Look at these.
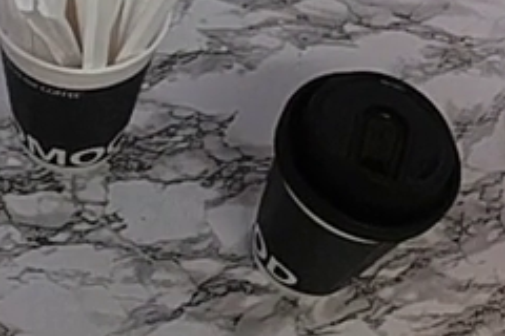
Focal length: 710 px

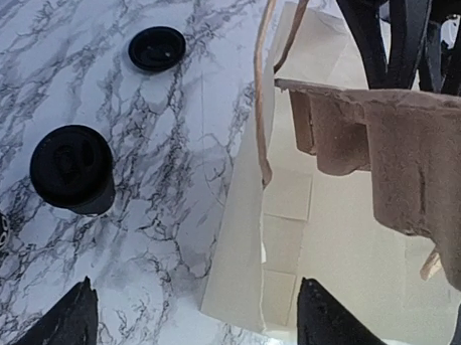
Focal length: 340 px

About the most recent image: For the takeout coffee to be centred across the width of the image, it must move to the right.
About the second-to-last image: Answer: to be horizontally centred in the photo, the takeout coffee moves left.
